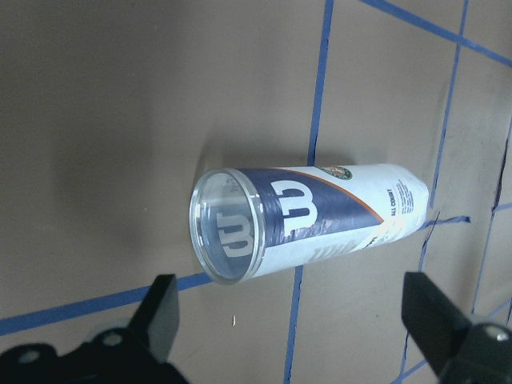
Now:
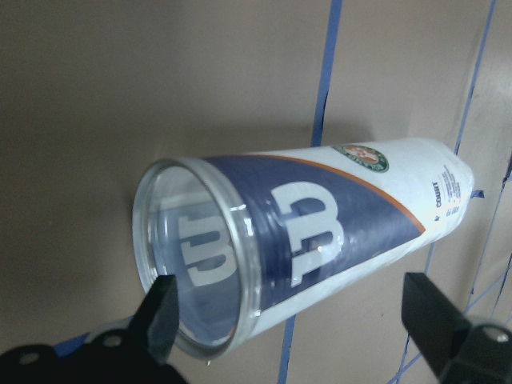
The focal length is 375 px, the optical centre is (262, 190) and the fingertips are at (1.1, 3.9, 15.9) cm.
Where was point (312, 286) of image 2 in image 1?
[299, 240]
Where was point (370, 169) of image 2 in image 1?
[337, 177]
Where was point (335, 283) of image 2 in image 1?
[315, 244]
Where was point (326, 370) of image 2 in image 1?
[328, 355]
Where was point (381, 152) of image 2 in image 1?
[348, 169]
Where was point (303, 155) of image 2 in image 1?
[294, 169]
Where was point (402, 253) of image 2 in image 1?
[368, 236]
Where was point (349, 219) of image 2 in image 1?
[321, 204]
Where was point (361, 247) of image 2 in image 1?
[330, 223]
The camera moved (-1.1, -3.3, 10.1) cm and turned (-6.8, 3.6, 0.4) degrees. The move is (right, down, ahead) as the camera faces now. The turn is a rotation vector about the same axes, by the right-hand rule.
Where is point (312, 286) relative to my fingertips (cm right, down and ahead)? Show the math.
Match in image 1: (299, 240)
Lens distortion: small
Without the rotation = (299, 240) rotated by (6.8, -3.6, -0.4) degrees = (275, 195)
Parallax in y = 195 - 286 = -91 px
Pixels from centre = 195 - 190 = 5 px
Depth = (focal length * move down - pixels from centre * move ahead) / parallax = (375 * (-3.3) - 5 * 10.1) / (-91) = (-1237.5 - 50.5) / (-91) = -1288 / (-91) = 14.2 cm
Right of the camera = (x - centre x) * depth / focal length = (312 - 262) * 14.2 / 375 = 1.9 cm
Down from the camera = (y - centre y) * depth / focal length = (286 - 190) * 14.2 / 375 = 3.6 cm
Offset = (right, down, depth) - fingertips = (1.9, 3.6, 14.2) - (1.1, 3.9, 15.9) = (0.8, -0.3, -1.7) cm
Between the fingers? yes
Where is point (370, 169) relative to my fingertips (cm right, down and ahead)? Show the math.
Match in image 1: (337, 177)
Lens distortion: small
Without the rotation = (337, 177) rotated by (6.8, -3.6, -0.4) degrees = (313, 132)
Parallax in x = 313 - 370 = -57 px
Pixels from centre = 313 - 262 = 51 px
Depth = (focal length * move right - pixels from centre * move ahead) / parallax = (375 * (-1.1) - 51 * 10.1) / (-57) = (-412.5 - 515.1) / (-57) = -927.6 / (-57) = 16.3 cm
Right of the camera = (x - centre x) * depth / focal length = (370 - 262) * 16.3 / 375 = 4.7 cm
Down from the camera = (y - centre y) * depth / focal length = (169 - 190) * 16.3 / 375 = -0.9 cm
Offset = (right, down, depth) - fingertips = (4.7, -0.9, 16.3) - (1.1, 3.9, 15.9) = (3.6, -4.8, 0.4) cm
Between the fingers? no
